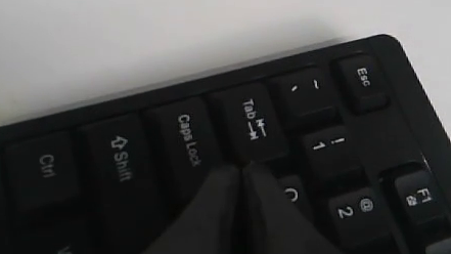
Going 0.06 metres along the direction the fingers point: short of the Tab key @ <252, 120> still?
No
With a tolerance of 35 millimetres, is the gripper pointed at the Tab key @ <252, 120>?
Yes
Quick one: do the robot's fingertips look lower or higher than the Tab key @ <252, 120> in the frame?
Lower
